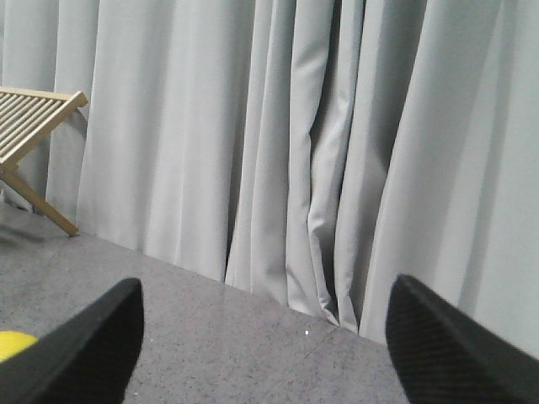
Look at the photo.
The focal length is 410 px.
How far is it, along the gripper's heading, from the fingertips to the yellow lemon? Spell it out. fifteen centimetres
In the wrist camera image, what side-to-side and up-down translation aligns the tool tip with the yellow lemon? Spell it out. left nineteen centimetres, then down thirteen centimetres
